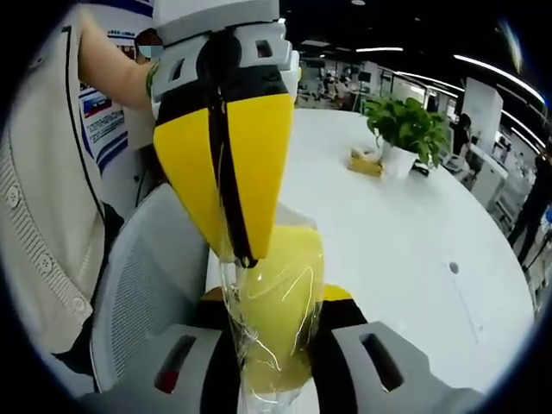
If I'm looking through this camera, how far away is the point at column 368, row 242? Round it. 39 cm
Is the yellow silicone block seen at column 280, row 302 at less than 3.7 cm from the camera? no
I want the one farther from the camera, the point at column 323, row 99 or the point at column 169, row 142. the point at column 323, row 99
